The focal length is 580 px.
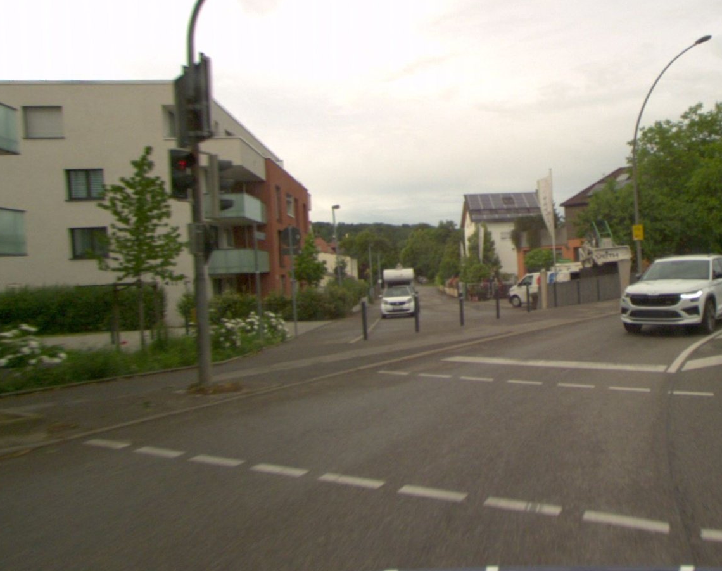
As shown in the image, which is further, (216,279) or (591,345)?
(216,279)

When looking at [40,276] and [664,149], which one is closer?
[664,149]

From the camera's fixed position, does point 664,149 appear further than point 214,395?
Yes

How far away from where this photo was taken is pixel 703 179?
2607 centimetres

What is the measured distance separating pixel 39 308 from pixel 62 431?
80.0 feet

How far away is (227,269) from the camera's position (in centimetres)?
3200

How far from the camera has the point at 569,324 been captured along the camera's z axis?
1451 cm

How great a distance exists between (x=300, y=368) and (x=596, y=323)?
8.62 metres

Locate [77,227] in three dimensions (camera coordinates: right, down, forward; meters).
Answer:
(-13.08, -2.85, 32.12)

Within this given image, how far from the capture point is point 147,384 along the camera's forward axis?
32.6ft

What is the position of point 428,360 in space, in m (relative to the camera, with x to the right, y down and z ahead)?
(1.30, 1.33, 10.30)

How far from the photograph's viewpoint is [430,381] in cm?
846

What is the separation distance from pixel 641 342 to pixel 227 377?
785 centimetres

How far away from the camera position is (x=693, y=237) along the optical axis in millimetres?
30236

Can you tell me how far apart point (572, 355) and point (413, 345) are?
339 centimetres

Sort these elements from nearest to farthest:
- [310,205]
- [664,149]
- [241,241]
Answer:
[664,149], [241,241], [310,205]

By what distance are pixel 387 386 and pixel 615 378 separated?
336cm

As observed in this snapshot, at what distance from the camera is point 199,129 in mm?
7670

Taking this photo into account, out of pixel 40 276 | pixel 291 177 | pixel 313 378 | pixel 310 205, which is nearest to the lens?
pixel 313 378

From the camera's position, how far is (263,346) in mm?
13128

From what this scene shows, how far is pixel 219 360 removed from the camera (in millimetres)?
12032

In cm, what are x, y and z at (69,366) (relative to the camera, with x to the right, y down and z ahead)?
(-418, 123, 1004)

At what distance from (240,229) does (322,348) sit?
2451 cm
